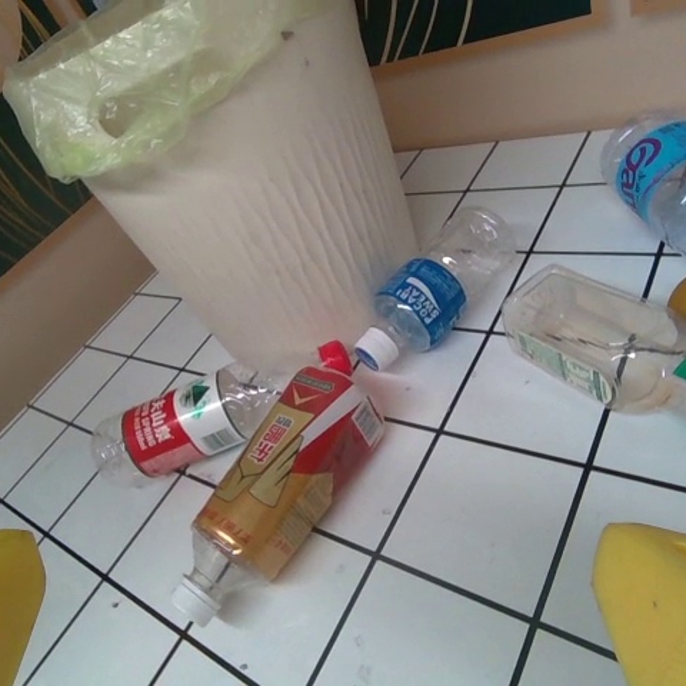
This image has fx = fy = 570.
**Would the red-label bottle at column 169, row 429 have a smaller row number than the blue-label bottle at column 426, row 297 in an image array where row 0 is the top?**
No.

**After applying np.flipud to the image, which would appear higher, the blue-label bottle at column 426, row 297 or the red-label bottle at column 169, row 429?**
The red-label bottle.

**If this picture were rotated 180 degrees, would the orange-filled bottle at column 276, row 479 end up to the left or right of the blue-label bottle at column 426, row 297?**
Right.

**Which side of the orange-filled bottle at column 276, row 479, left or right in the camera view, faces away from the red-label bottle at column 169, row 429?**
Right.

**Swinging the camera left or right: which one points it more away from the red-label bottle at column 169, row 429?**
Right.

